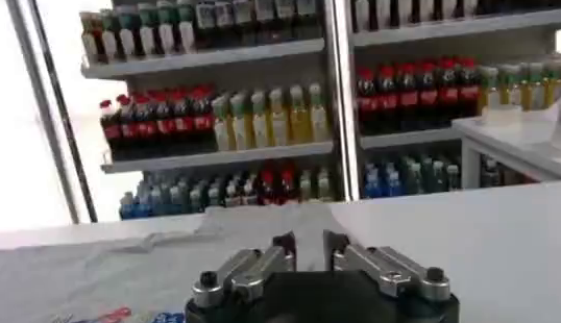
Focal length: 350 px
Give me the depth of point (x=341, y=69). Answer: 1068 mm.
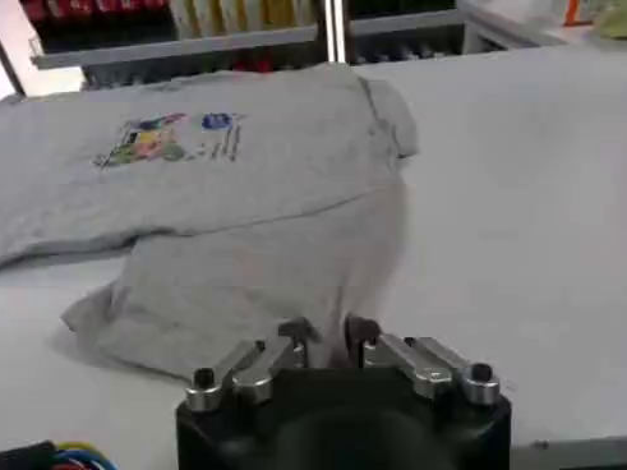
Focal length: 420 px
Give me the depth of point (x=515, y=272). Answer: 241 mm.
